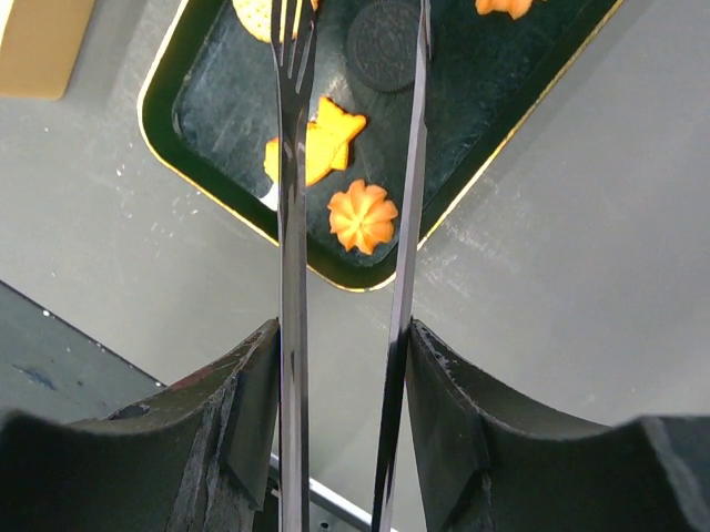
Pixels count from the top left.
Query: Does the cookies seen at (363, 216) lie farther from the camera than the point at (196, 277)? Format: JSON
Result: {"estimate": false}
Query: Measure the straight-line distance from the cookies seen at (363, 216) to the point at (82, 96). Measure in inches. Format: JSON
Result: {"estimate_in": 7.8}
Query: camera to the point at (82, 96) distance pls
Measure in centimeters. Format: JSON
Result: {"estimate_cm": 27.6}
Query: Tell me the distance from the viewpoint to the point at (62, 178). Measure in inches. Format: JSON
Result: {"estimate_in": 11.7}
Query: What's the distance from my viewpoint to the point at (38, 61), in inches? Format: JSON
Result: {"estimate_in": 9.7}
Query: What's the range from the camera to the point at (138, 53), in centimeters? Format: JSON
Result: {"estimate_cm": 26.2}
